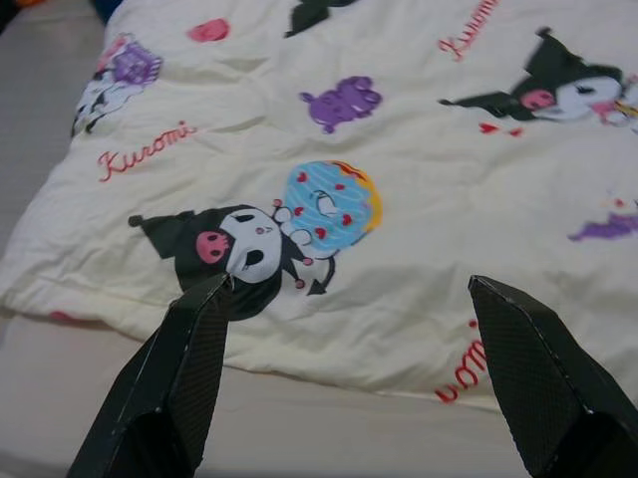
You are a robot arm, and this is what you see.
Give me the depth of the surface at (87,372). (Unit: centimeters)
43.8 centimeters.
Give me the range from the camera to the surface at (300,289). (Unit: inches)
16.6 inches.
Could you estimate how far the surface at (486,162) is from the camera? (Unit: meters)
0.479 meters.
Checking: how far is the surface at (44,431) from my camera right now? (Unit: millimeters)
415 millimeters.
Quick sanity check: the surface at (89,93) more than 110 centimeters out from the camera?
No.
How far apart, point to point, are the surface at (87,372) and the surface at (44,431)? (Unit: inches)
2.5 inches.
